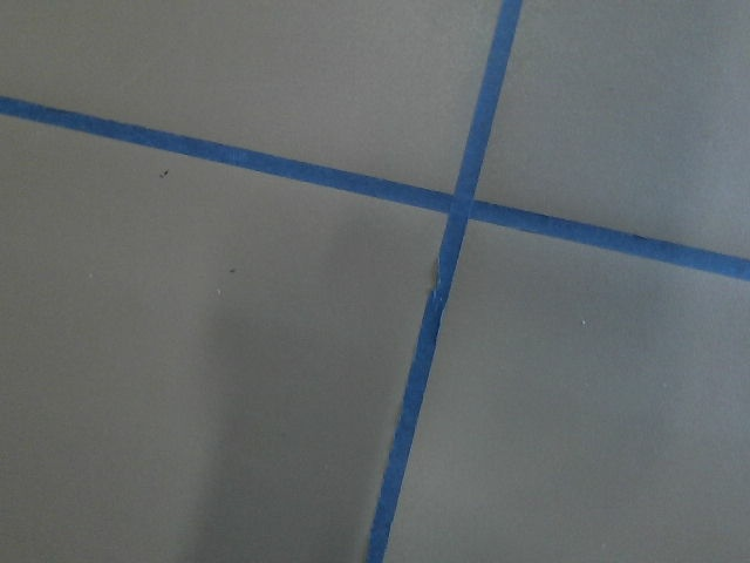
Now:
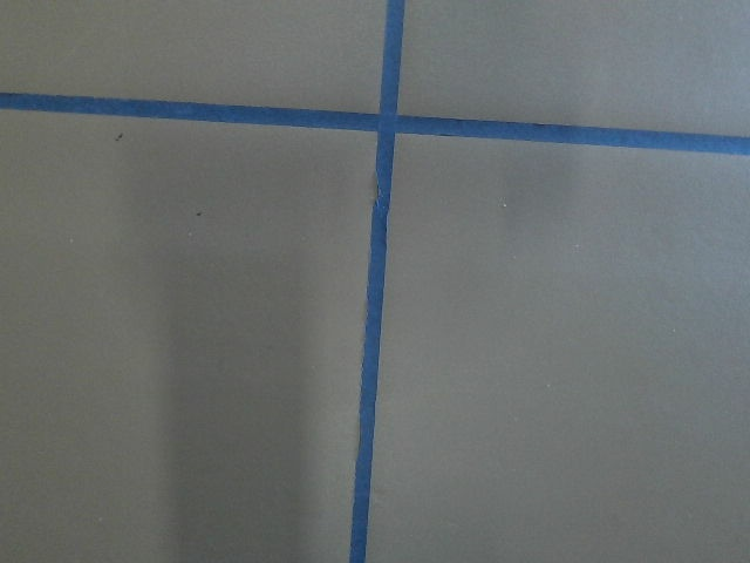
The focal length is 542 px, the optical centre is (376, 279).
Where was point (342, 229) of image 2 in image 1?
[389, 316]
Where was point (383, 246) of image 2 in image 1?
[433, 345]
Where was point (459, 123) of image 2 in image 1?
[545, 220]
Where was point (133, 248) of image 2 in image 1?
[154, 295]
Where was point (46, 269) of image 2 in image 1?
[58, 301]
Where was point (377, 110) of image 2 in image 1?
[452, 191]
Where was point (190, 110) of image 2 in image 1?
[245, 158]
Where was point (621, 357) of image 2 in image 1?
[699, 530]
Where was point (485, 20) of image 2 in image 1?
[593, 110]
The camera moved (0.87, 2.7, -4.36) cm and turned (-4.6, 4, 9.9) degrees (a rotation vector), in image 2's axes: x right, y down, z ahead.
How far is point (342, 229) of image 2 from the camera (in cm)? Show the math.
Same point in image 1: (389, 316)
Lens distortion: small
With the camera's turn undone = (389, 316) rotated by (4.6, -4, -9.9) degrees = (354, 273)
Parallax in y = 273 - 229 = 44 px
Pixels from centre = 273 - 279 = -6 px
Depth = (focal length * move down - pixels from centre * move ahead) / parallax = (542 * 2.7 - (-6) * (-4.36)) / 44 = (1463.4 - 26.16) / 44 = 1437.24 / 44 = 32.7 cm
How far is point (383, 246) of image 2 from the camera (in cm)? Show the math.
Same point in image 1: (433, 345)
Lens distortion: small
With the camera's turn undone = (433, 345) rotated by (4.6, -4, -9.9) degrees = (402, 294)
Parallax in y = 294 - 246 = 48 px
Pixels from centre = 294 - 279 = 15 px
Depth = (focal length * move down - pixels from centre * move ahead) / parallax = (542 * 2.7 - 15 * (-4.36)) / 48 = (1463.4 - (-65.4)) / 48 = 1528.8 / 48 = 31.8 cm
